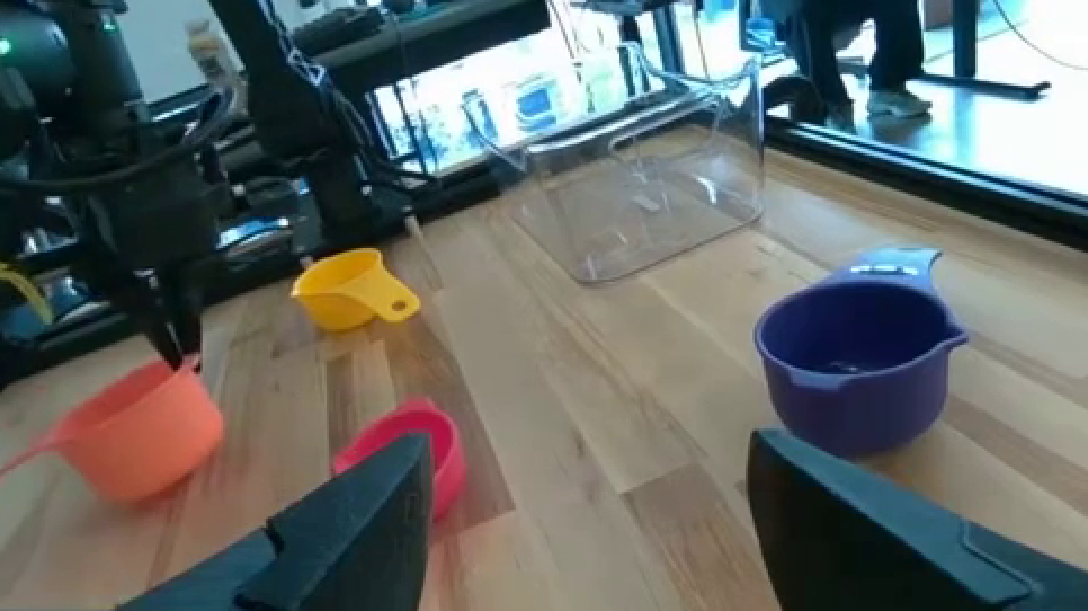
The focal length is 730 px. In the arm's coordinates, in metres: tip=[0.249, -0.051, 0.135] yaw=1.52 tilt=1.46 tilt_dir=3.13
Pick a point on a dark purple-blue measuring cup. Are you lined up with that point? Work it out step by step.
Dark purple-blue measuring cup: at (859, 337)
Going straight down, the gripper lands: below the image
Gap right in the image ≈ 0.108 m
Gap up in the image ≈ 0.209 m
Image right, in the arm's axes = (cos(yaw), sin(yaw)) = (cos(1.52), sin(1.52)) = (0.051, 0.999)
Image up, in the arm's axes = (-sin(yaw), cos(yaw)) = (-0.999, 0.051)
Move = gap right * image right + gap up * image up = 0.108 * (0.051, 0.999) + 0.209 * (-0.999, 0.051) = (-0.203, 0.119) m
Target = tip + move = (0.249, -0.051) + (-0.203, 0.119) = (0.046, 0.068) m
Distance to move = sqrt((-0.203)^2 + 0.119^2) = 0.235 m
Lined up (within 0.02 m)? 0.235 >= 0.02, so no
